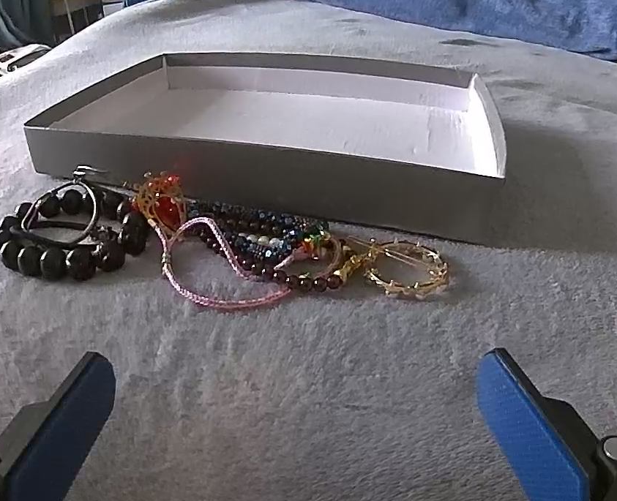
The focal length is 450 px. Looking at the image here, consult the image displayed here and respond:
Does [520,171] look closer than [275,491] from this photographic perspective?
No

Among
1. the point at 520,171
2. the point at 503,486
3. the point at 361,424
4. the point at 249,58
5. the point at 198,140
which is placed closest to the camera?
the point at 503,486

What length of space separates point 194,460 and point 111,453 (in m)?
0.027

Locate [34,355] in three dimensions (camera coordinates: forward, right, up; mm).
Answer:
(148, -105, -42)

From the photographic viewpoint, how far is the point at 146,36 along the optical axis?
0.633 metres

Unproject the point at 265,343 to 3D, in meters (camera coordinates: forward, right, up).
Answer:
(0.161, -0.016, -0.034)

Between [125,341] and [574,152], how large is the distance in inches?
13.33

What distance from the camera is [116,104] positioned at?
1.120ft

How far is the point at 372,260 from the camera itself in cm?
19.8

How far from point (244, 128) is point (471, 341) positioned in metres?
0.230

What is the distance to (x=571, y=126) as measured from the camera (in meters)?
0.356

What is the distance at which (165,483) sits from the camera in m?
0.114

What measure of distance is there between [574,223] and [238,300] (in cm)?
19.0

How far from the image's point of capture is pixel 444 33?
2.337 ft

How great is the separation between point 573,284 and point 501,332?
55mm

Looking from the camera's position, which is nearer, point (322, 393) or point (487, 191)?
point (322, 393)

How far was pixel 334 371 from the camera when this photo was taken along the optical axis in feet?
0.494

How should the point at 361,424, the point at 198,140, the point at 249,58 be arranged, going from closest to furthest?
the point at 361,424 → the point at 198,140 → the point at 249,58

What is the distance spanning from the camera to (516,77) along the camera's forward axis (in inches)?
19.18

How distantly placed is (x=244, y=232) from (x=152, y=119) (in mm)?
183

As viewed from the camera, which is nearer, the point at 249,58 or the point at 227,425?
the point at 227,425

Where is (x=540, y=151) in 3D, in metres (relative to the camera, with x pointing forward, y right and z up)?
(0.307, 0.178, 0.074)

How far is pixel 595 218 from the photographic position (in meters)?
0.232
